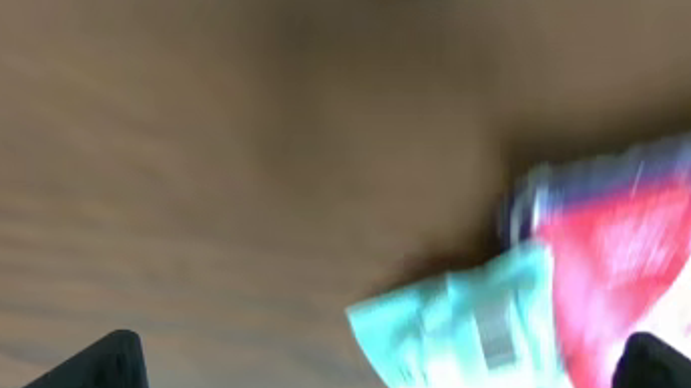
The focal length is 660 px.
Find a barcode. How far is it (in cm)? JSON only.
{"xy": [495, 314], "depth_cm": 23.1}
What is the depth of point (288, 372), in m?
0.259
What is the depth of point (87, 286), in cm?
25.3
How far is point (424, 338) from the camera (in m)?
0.242
